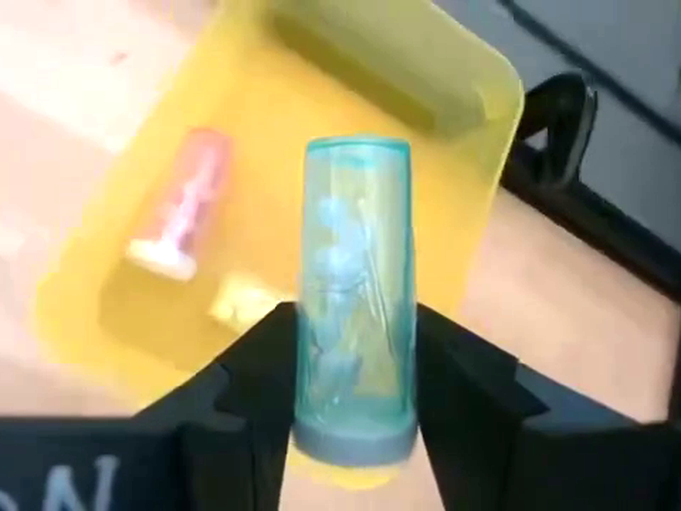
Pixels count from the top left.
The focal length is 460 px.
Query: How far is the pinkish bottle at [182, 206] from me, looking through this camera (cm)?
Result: 18.2 cm.
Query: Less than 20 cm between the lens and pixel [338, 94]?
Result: Nope.
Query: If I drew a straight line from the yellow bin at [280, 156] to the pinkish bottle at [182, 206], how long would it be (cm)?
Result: 6.0 cm.
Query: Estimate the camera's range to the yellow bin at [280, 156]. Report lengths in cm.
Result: 22.3 cm.
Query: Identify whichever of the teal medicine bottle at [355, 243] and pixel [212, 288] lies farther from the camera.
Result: Pixel [212, 288].
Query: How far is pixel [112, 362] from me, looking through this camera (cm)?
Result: 17.7 cm.
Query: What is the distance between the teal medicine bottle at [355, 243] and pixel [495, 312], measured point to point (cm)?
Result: 18.9 cm.
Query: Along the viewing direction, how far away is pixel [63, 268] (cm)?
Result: 17.4 cm.
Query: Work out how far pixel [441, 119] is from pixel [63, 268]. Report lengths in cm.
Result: 20.0 cm.
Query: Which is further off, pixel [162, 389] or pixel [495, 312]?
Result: Pixel [495, 312].
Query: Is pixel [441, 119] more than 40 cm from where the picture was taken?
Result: Nope.
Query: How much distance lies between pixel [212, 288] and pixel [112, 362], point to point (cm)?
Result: 4.9 cm.
